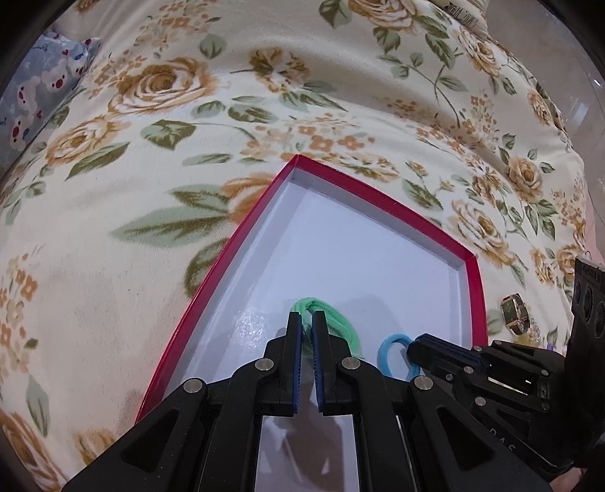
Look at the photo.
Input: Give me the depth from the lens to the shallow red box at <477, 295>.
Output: It's about 18.1 centimeters away.
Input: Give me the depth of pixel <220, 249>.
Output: It's about 15.0 centimeters away.
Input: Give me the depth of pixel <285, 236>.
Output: It's about 17.4 centimeters away.
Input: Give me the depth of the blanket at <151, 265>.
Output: It's about 13.1 centimeters away.
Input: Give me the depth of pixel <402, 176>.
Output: It's about 27.7 centimeters away.
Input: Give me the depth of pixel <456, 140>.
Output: It's about 38.8 centimeters away.
